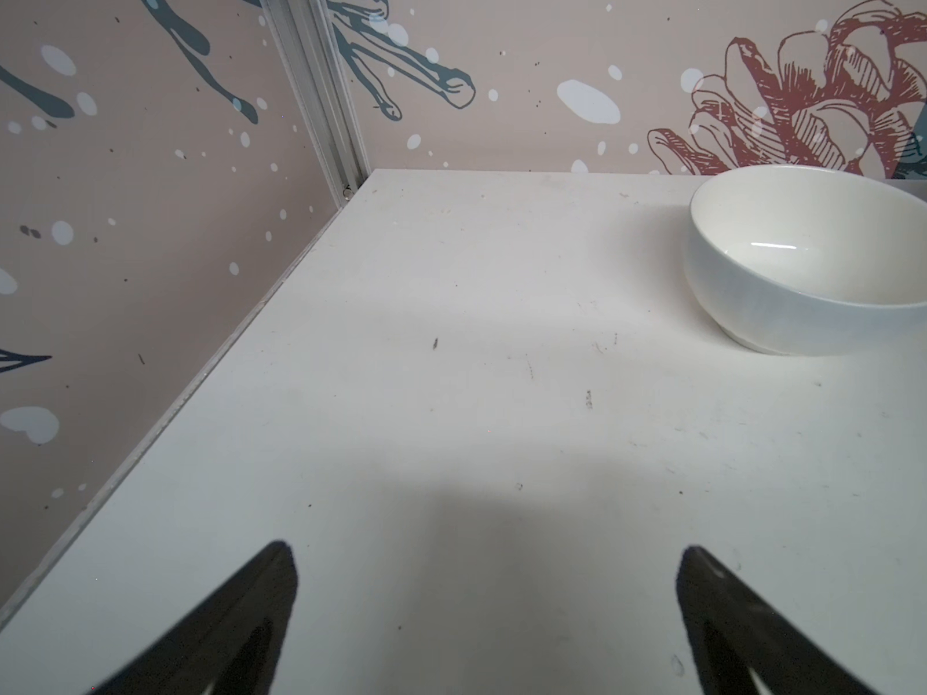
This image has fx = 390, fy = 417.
Operator: Side offset from my fingertips to the small white bowl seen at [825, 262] in millimetres?
Robot: Around 200mm right.
Operator: Give the along-axis distance from the fingertip plane to the small white bowl. In millimetres, please.
Robot: About 163mm, forward only.
